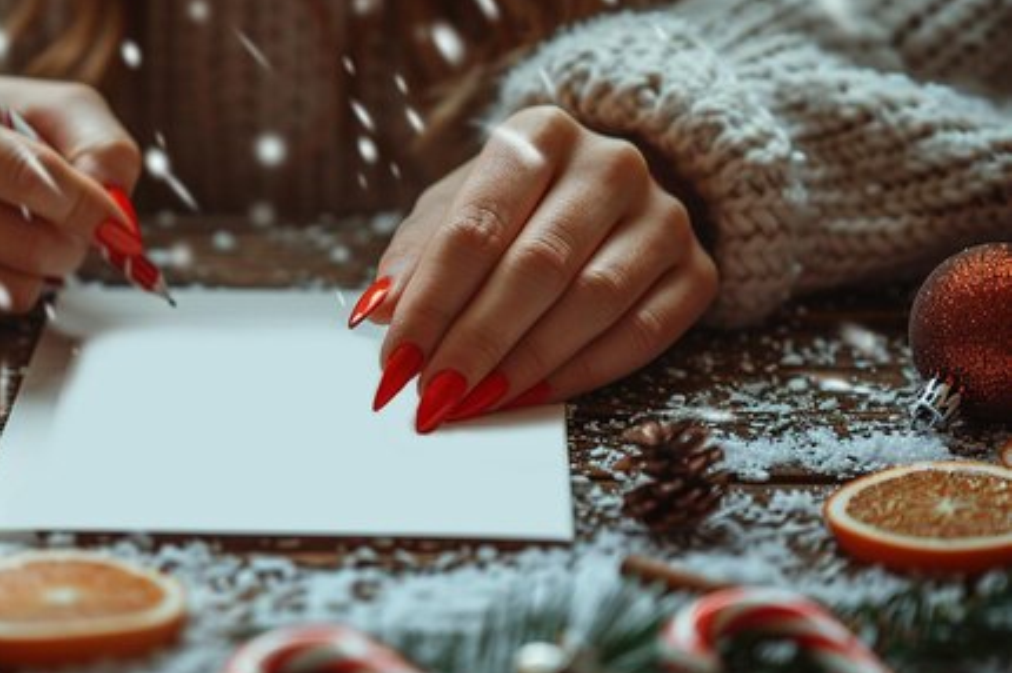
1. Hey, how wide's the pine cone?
roughly 2.9 centimetres
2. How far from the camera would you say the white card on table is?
roughly 75.9 centimetres
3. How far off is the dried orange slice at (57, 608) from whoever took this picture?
roughly 62.2 centimetres
